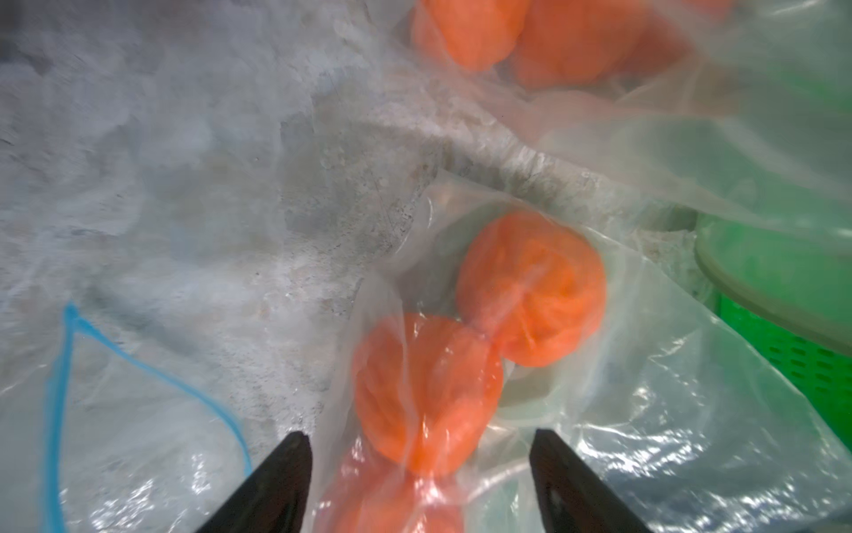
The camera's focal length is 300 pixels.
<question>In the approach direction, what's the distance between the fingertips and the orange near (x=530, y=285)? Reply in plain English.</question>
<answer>Around 61 millimetres forward.</answer>
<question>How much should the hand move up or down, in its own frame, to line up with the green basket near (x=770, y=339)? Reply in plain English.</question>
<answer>It's 45 millimetres down in the gripper's frame.</answer>
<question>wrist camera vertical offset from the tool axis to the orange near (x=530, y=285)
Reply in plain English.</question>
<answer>The orange near (x=530, y=285) is 19 millimetres up.</answer>
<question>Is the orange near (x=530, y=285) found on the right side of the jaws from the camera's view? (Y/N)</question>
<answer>Y</answer>
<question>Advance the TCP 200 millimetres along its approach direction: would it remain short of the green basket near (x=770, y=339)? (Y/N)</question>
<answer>N</answer>
